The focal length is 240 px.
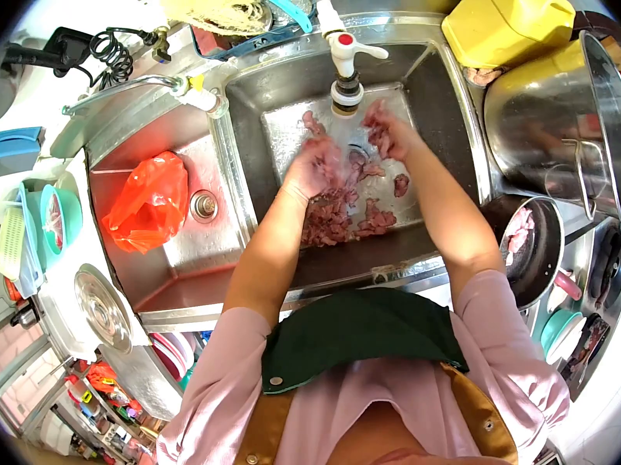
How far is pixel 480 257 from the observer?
0.266 meters

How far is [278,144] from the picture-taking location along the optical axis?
2.196 feet

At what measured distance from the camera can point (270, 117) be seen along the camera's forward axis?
649 mm

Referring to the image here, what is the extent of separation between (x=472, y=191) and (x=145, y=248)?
76.3 centimetres

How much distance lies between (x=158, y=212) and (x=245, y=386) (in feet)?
2.517

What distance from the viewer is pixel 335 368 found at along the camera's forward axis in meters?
0.216

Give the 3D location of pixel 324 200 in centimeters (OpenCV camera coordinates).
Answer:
(4.1, -9.3, 68.9)

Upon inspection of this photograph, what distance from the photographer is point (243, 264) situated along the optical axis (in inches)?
13.41

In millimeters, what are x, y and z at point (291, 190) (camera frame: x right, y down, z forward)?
(-33, -73, 413)

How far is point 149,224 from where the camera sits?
0.706m

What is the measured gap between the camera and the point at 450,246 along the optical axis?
304 millimetres

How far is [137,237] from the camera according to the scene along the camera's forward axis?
0.456 metres

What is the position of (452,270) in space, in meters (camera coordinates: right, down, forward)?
(0.210, 0.056, 0.307)

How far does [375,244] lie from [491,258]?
1.442ft

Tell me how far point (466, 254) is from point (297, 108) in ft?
1.963

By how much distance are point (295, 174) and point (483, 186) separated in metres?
0.380

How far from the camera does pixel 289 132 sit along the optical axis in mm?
662
